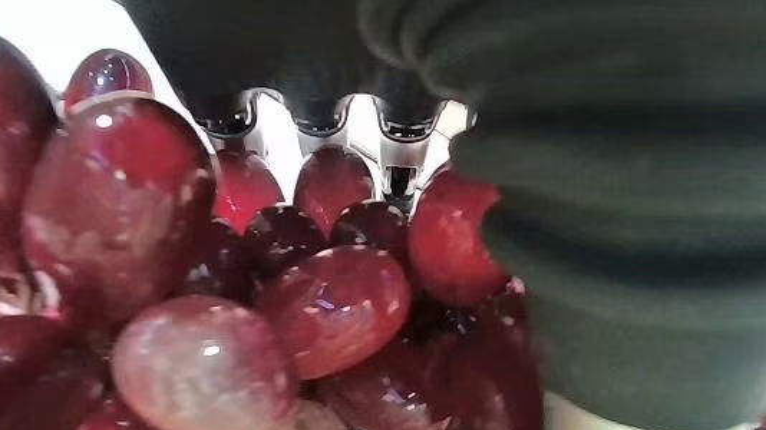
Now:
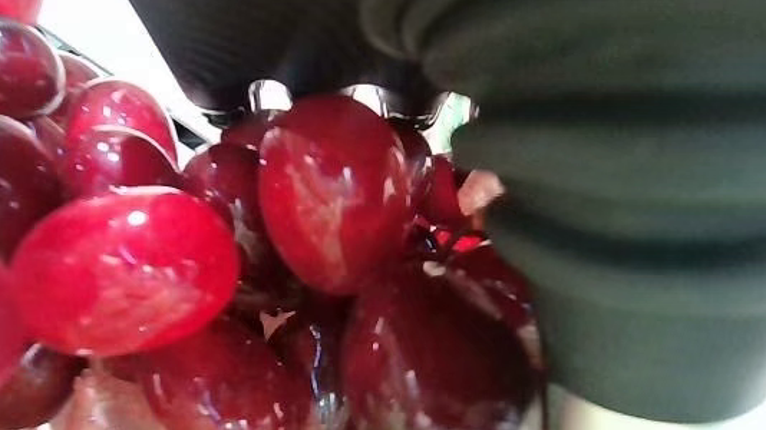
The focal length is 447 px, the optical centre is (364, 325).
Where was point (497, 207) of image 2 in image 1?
on the gripper
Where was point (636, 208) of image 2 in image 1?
on the gripper
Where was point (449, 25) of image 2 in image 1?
on the gripper
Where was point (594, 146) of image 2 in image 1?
on the gripper
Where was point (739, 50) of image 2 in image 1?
on the gripper
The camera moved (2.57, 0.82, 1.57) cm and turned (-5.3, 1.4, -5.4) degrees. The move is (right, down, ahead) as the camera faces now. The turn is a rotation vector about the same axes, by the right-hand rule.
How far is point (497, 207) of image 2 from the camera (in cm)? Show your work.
Same point in image 1: it moves with the camera, so can't triangulate
Estimated depth ≈ 6.2 cm
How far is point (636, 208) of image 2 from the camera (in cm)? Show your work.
Same point in image 1: it moves with the camera, so can't triangulate
Estimated depth ≈ 4.7 cm
